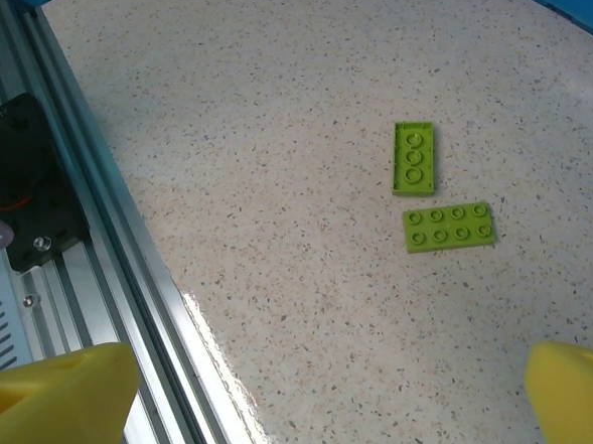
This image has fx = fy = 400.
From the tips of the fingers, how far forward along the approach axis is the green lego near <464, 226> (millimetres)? 191 mm
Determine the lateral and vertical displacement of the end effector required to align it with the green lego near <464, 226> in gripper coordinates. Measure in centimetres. 10.2 cm right, 6.4 cm down
